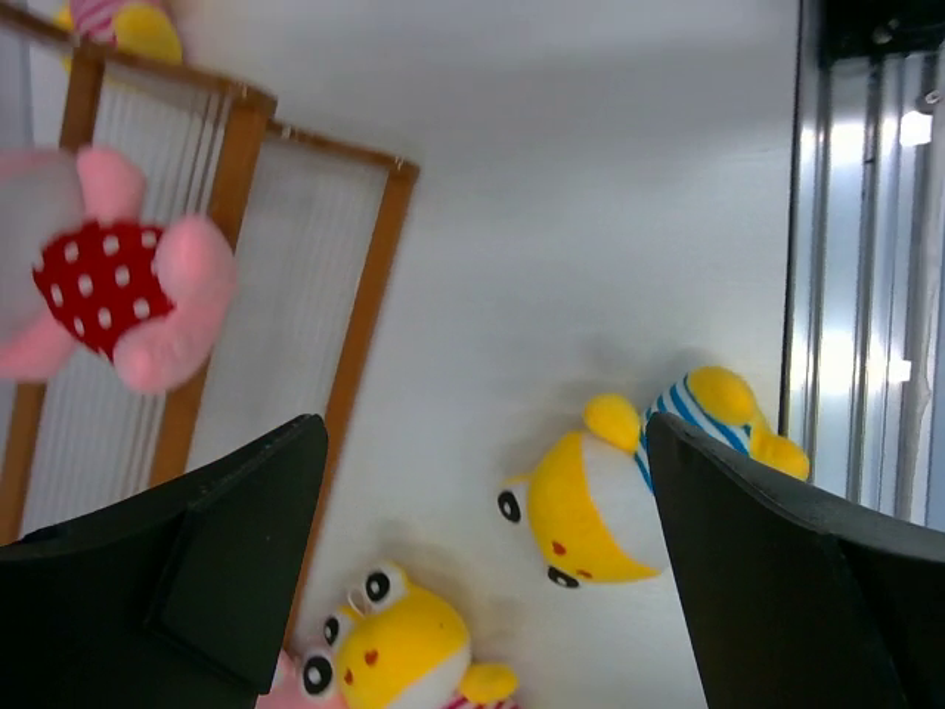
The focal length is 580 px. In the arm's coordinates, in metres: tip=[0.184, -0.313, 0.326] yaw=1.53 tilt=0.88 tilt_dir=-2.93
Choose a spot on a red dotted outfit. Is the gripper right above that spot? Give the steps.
Red dotted outfit: pixel (96, 281)
Spot straight below the gripper: (607, 368)
Gap right in the image ≈ -0.231 m
Gap up in the image ≈ 0.055 m
Image right, in the arm's axes = (cos(yaw), sin(yaw)) = (cos(1.53), sin(1.53)) = (0.041, 0.999)
Image up, in the arm's axes = (-sin(yaw), cos(yaw)) = (-0.999, 0.041)
Move = gap right * image right + gap up * image up = -0.231 * (0.041, 0.999) + 0.055 * (-0.999, 0.041) = (-0.064, -0.229) m
Goal = tip + move = (0.184, -0.313) + (-0.064, -0.229) = (0.120, -0.542) m
Distance to move = sqrt((-0.064)^2 + (-0.229)^2) = 0.238 m
Lined up (within 0.02 m)? 0.238 >= 0.02, so no
